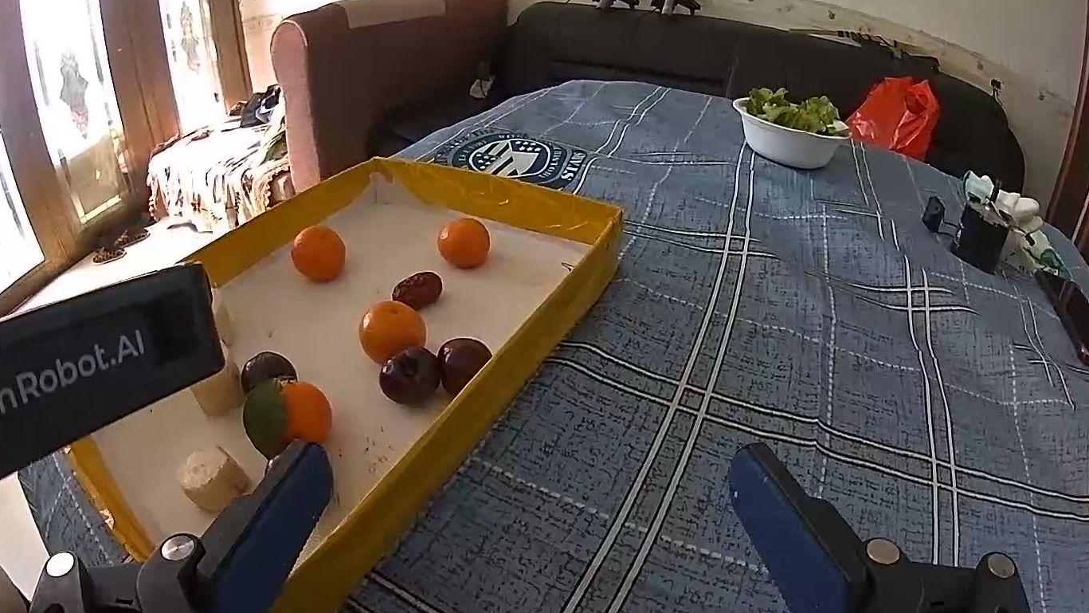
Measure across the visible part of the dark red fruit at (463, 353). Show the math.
True size ≈ 2.6 cm
Opposite edges: (440, 379), (477, 339)
Size in the image = √((477 − 440)² + (379 − 339)²) = 54 px
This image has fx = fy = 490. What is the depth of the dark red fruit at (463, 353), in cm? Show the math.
Distance from the camera = focal length × true size / size in the image = 490 × 2.6 / 54 = 23.6 cm
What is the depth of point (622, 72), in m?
1.460
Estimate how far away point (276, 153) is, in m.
1.627
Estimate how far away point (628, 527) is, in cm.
18.1
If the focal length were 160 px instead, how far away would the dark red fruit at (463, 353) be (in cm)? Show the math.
Distance from the camera = focal length × true size / size in the image = 160 × 2.6 / 54 = 7.7 cm
